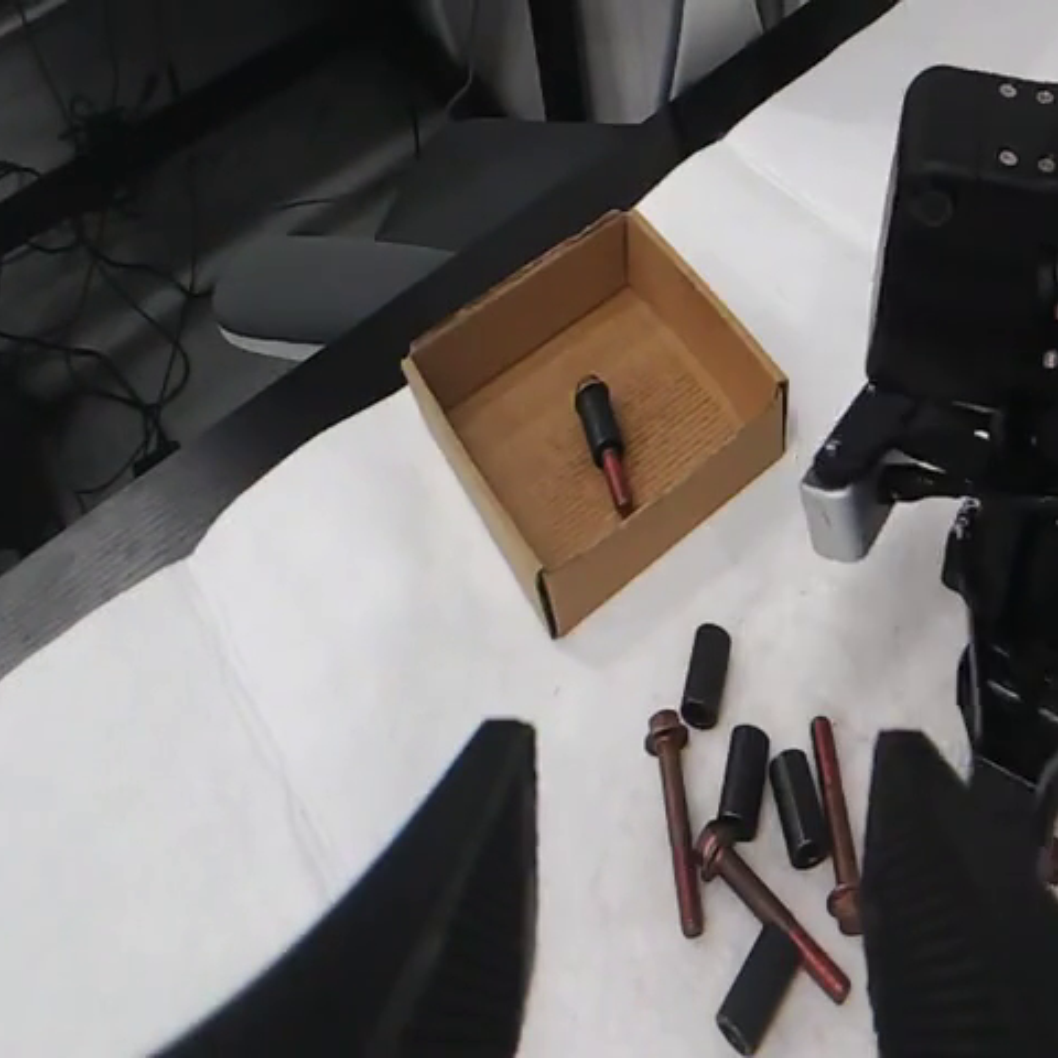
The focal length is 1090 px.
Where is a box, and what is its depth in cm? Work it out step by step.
Pixel: (673, 516)
Edges: (473, 500), (739, 320)
Apparent span = √((739 − 473)² + (500 − 320)²) = 321 px
True span ≈ 14.6 cm
Depth = focal length × true span ÷ apparent span = 1090 × 14.6 ÷ 321 = 49.6 cm
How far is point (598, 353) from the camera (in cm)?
56.0
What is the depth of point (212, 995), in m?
0.379
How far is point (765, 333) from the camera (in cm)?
55.8
